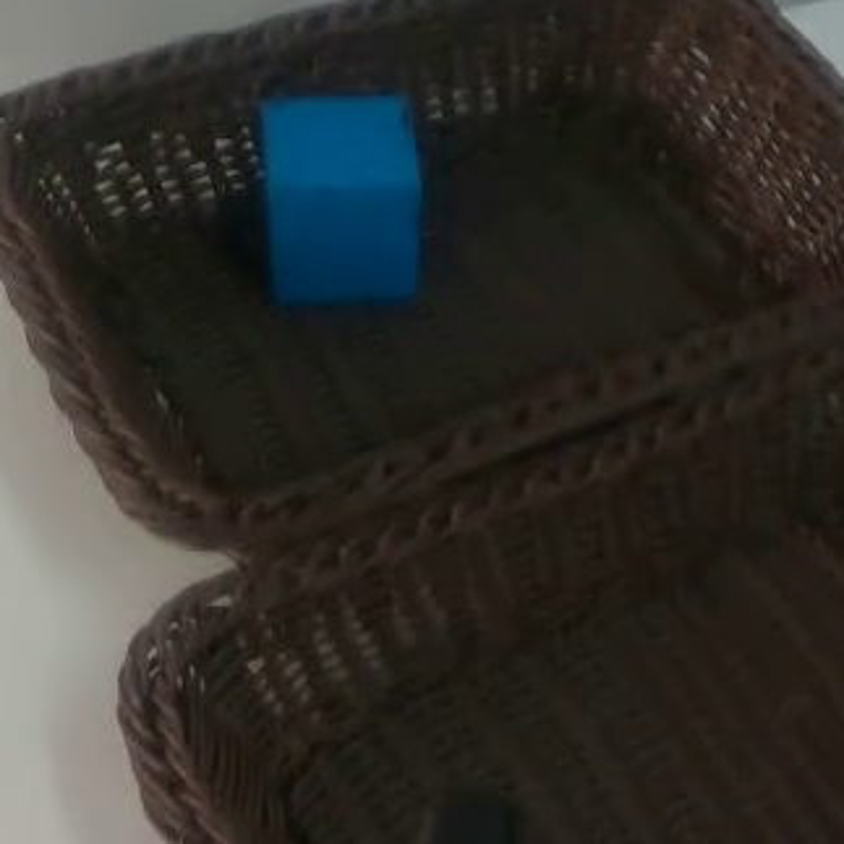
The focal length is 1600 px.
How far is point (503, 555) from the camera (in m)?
0.470
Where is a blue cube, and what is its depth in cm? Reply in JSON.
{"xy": [343, 181], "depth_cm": 51.4}
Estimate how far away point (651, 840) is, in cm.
45.7
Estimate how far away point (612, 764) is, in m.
0.470
